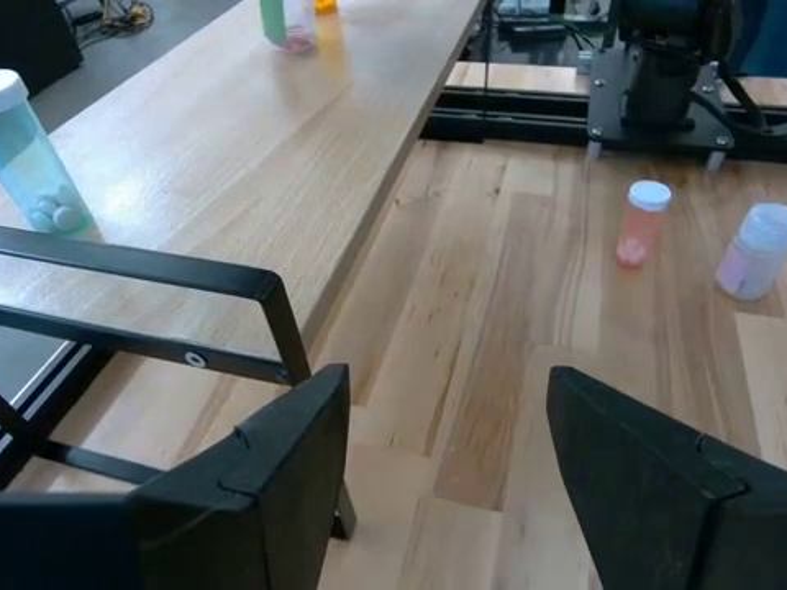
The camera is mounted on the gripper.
closer to gripper tips (the bar, the pale bottle at (761,248)):
the bar
lateral correction for the pink bottle at (640,222):
right
TCP to the pink bottle at (640,222) along tool axis:
0.268 m
